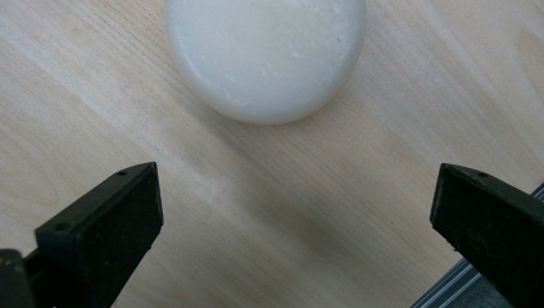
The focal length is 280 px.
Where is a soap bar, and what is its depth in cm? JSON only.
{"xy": [267, 54], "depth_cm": 9.0}
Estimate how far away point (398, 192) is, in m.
0.135
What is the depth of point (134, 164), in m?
0.131
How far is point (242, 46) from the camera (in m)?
0.090
